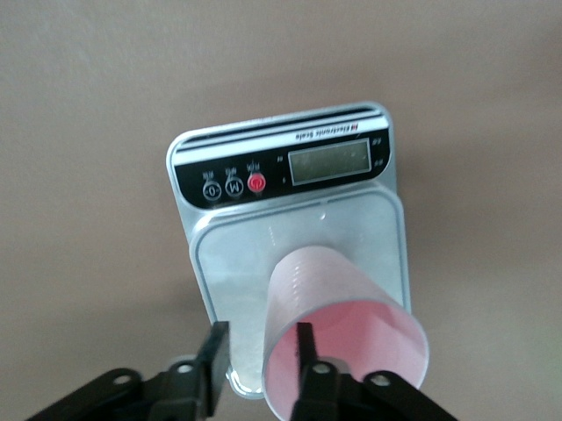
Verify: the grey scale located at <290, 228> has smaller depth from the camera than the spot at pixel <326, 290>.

Nope

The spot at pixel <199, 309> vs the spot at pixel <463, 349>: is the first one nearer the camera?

Yep

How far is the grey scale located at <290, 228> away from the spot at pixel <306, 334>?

9.0 cm

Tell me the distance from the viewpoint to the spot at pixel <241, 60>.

21.7 cm

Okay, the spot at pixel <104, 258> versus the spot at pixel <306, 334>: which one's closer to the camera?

The spot at pixel <306, 334>

